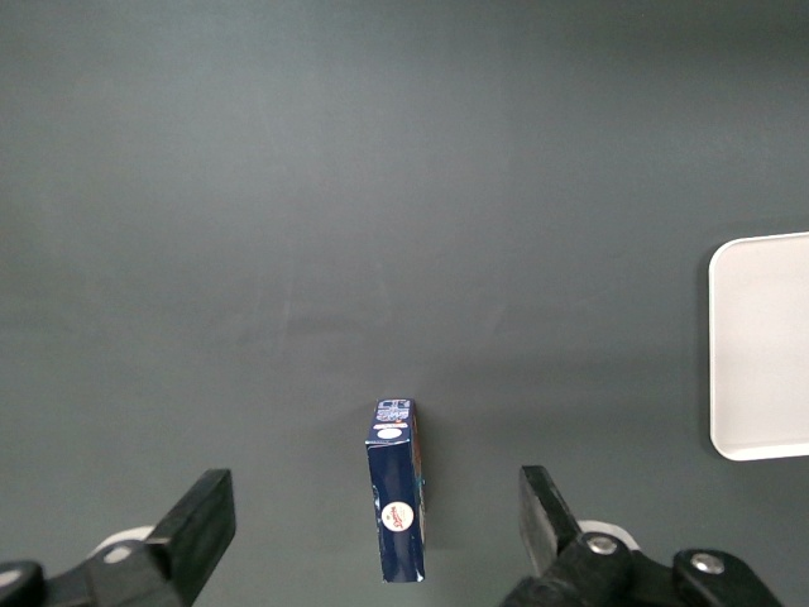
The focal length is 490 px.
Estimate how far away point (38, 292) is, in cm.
58.4
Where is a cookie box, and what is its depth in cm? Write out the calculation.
Pixel: (398, 491)
Endpoints: (387, 399), (409, 582)
Span in pixels = √((409 - 387)² + (582 - 399)²) = 184 px
Physical span ≈ 19.4 cm
Depth = focal length × physical span / span in pixels = 490 × 19.4 / 184 = 51.7 cm
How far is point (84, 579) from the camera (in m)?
0.098
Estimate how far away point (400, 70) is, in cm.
53.7
